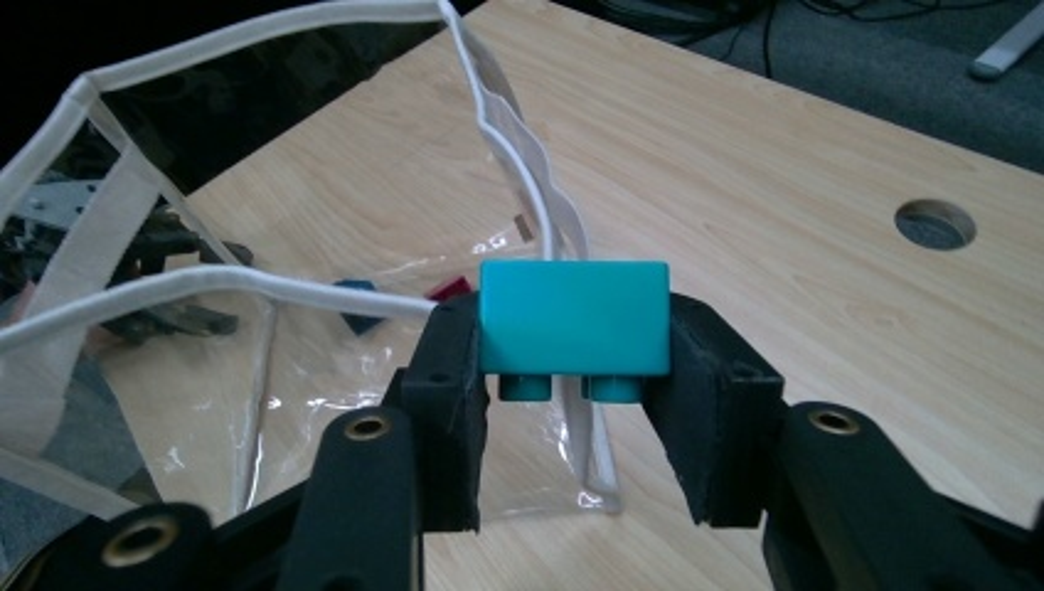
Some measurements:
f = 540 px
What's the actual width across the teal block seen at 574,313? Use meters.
0.019 m
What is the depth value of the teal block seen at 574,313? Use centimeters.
9.1 cm
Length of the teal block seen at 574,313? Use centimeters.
3.2 cm
